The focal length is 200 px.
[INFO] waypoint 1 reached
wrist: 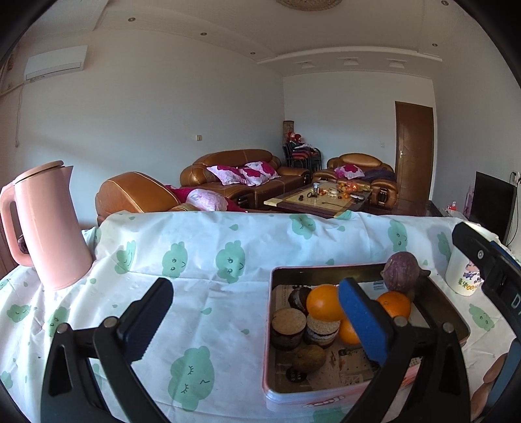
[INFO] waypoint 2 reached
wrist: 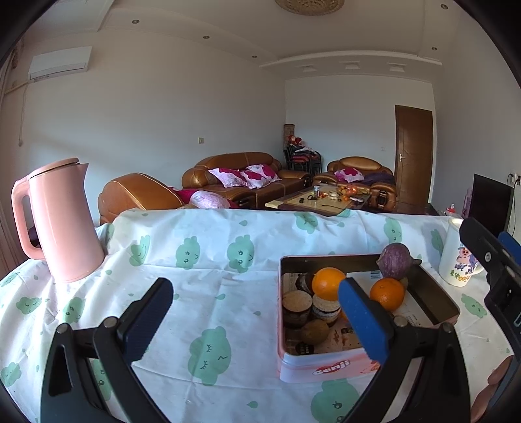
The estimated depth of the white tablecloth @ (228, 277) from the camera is 29 cm.
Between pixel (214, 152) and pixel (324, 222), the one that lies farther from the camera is pixel (214, 152).
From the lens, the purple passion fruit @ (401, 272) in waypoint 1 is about 17 cm away.
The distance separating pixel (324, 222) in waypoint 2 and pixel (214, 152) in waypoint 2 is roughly 295 cm.
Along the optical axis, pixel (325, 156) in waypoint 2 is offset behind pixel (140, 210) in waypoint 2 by 373 cm.
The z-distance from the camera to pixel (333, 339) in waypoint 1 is 16 cm.
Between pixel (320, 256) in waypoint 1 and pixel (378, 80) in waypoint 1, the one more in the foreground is pixel (320, 256) in waypoint 1.
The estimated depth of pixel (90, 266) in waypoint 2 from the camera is 28 cm.
